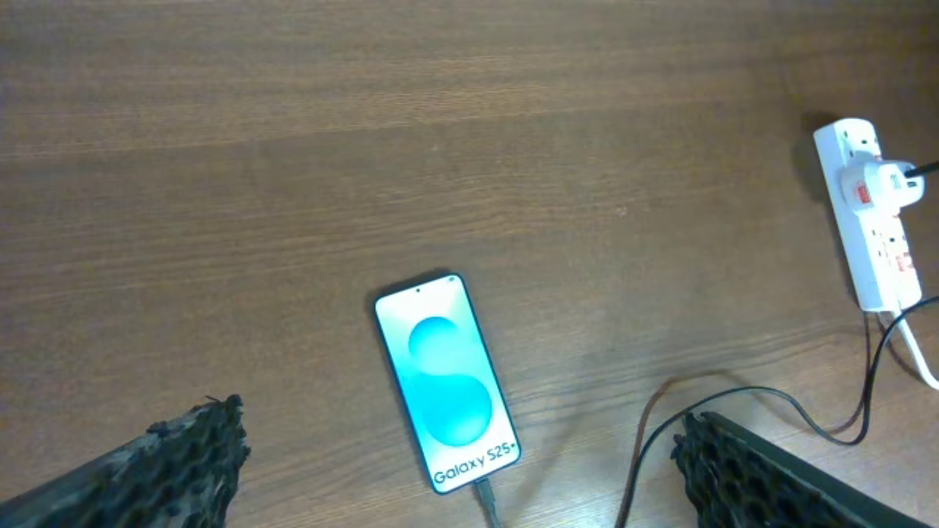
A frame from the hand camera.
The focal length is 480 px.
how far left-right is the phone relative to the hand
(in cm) Compared with the fingertips, the phone sits off to the side by 2.1 cm to the left.
